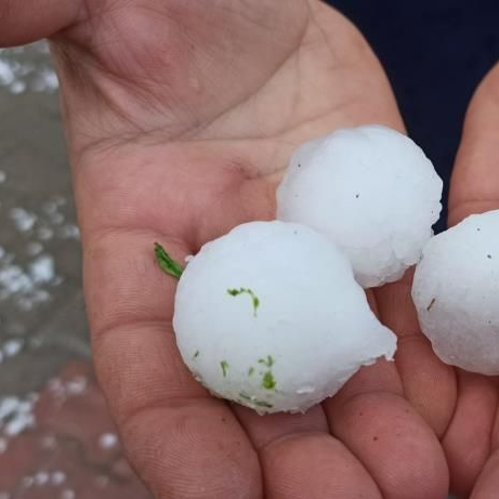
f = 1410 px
Q: What gripper opening do I need for the ice ball at pixel (274, 317)? Tell me briefly.
A: Best guess: 2.1 inches.
Q: What distance separates the ice ball at pixel (274, 317) from the camera? Tell me briefly.
A: Looks like 13.2 inches.
